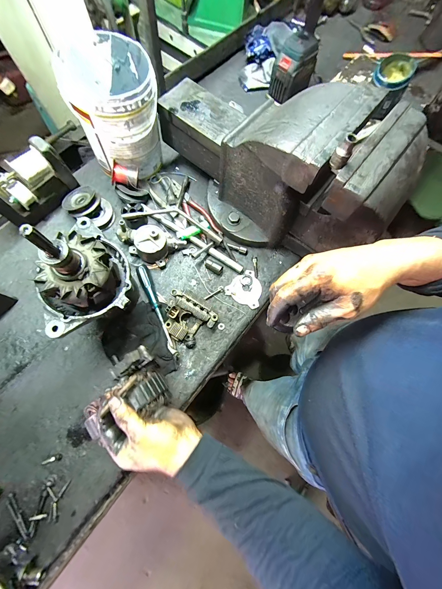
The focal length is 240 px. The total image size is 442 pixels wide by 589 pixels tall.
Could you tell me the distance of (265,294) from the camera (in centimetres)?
54.5

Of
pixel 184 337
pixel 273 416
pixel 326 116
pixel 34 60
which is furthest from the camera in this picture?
pixel 34 60

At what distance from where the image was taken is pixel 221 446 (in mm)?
319

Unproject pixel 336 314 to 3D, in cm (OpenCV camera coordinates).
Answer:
(12.4, 2.2, 25.4)

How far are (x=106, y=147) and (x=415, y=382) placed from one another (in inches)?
25.23

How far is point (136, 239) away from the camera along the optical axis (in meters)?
0.507

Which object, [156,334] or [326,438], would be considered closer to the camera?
[326,438]

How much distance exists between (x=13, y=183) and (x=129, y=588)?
1.572 meters

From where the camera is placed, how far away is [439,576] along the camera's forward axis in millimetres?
132

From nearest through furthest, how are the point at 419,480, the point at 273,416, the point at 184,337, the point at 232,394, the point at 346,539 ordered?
1. the point at 419,480
2. the point at 346,539
3. the point at 184,337
4. the point at 273,416
5. the point at 232,394

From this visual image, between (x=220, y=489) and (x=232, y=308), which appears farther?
(x=232, y=308)

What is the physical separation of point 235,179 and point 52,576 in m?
0.783

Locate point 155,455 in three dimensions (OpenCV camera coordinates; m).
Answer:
(-0.081, 0.201, 0.294)

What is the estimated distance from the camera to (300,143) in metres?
0.331

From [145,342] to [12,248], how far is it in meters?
0.374

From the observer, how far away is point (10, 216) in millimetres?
494

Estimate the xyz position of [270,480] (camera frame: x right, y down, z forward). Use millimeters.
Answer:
(65, 243, 308)

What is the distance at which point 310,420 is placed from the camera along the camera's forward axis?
33.0cm

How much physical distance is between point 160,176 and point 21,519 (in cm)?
74.8

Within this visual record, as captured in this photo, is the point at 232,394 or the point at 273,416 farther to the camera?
the point at 232,394

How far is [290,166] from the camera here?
0.337 metres

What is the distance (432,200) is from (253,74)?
4.128 ft

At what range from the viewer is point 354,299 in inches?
9.65
